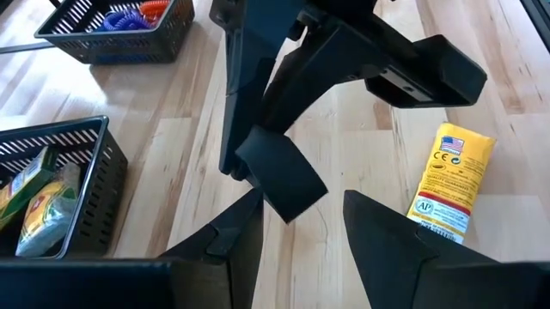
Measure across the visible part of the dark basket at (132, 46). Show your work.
Physical span ≈ 16.0 cm
Opposite edges: (37, 32), (186, 32)
Span in the image = 186 - 37 = 149 px
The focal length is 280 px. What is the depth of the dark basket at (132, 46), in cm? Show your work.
Distance from the camera = focal length · physical span / span in the image = 280 · 16.0 / 149 = 30.1 cm
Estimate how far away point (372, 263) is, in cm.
8.1
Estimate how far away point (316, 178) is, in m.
0.10
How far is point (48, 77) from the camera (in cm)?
35.2
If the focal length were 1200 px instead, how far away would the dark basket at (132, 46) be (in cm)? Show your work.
Distance from the camera = focal length · physical span / span in the image = 1200 · 16.0 / 149 = 128.9 cm
